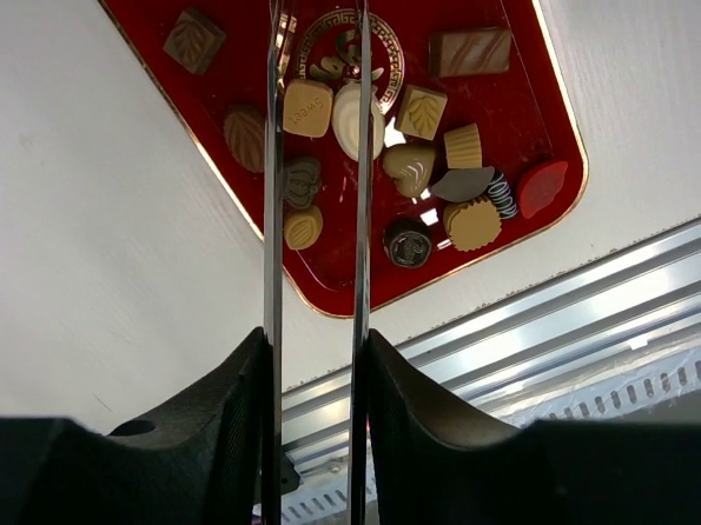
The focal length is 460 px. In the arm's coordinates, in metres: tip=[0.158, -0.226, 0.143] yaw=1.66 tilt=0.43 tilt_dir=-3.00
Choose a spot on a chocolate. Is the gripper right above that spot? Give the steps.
Chocolate: pixel (194, 41)
Where the gripper would land: (321, 225)
Error right in the image ≈ -0.058 m
Error up in the image ≈ 0.091 m
Image right, in the arm's axes = (cos(yaw), sin(yaw)) = (cos(1.66), sin(1.66)) = (-0.089, 0.996)
Image up, in the arm's axes = (-sin(yaw), cos(yaw)) = (-0.996, -0.089)
Move = error right × image right + error up × image up = -0.058 × (-0.089, 0.996) + 0.091 × (-0.996, -0.089) = (-0.085, -0.066) m
Goal = tip + move = (0.158, -0.226) + (-0.085, -0.066) = (0.073, -0.292) m
Length of the move = √((-0.085)² + (-0.066)²) = 0.108 m
Lined up (within 0.02 m)? 0.108 ≥ 0.02, so no
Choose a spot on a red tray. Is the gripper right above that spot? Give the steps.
Red tray: pixel (518, 106)
Where the gripper would land: (321, 225)
Error right in the image ≈ 0.101 m
Error up in the image ≈ 0.063 m
Image right, in the arm's axes = (cos(yaw), sin(yaw)) = (cos(1.66), sin(1.66)) = (-0.089, 0.996)
Image up, in the arm's axes = (-sin(yaw), cos(yaw)) = (-0.996, -0.089)
Move = error right × image right + error up × image up = 0.101 × (-0.089, 0.996) + 0.063 × (-0.996, -0.089) = (-0.072, 0.095) m
Goal = tip + move = (0.158, -0.226) + (-0.072, 0.095) = (0.086, -0.131) m
Length of the move = √((-0.072)² + 0.095²) = 0.119 m
Lined up (within 0.02 m)? 0.119 ≥ 0.02, so no
